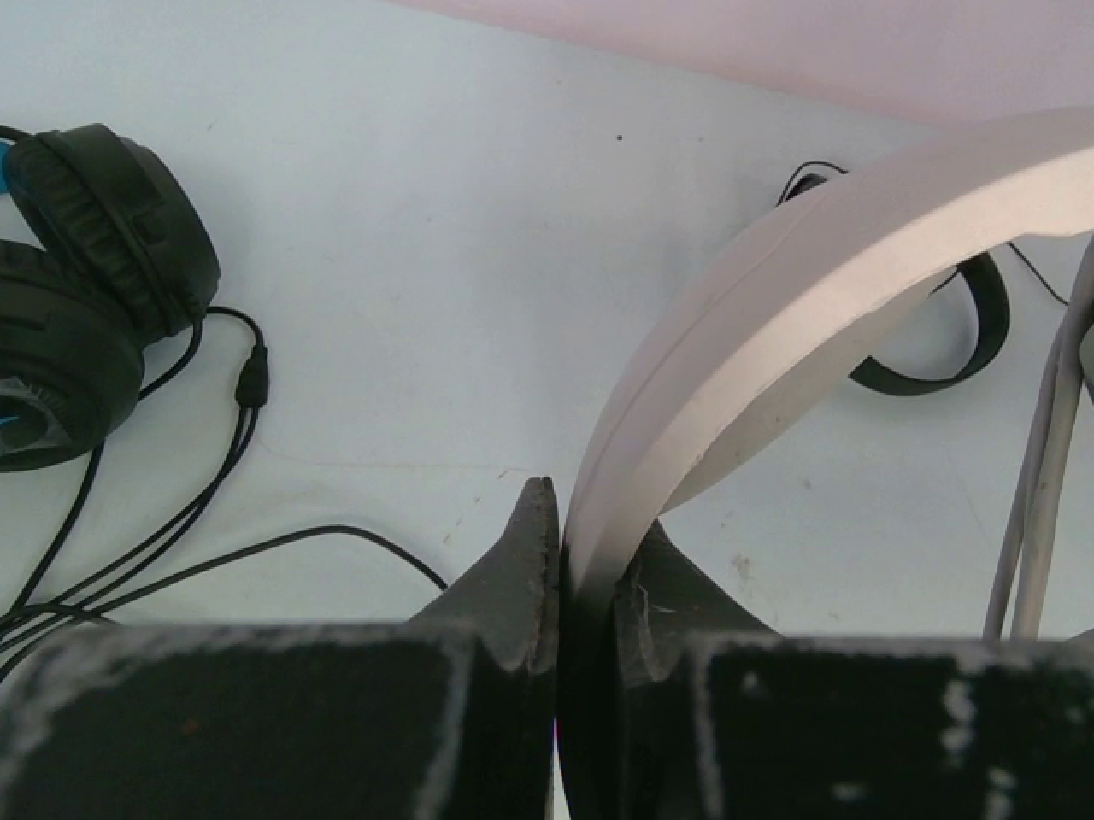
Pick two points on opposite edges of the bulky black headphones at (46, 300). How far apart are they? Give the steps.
Physical size ~ 14.5 cm
Edge pixels: (46, 132), (46, 465)
Size in pixels = 465 - 132 = 333 px
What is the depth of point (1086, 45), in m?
0.61
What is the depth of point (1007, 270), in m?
0.58
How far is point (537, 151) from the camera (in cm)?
52.4
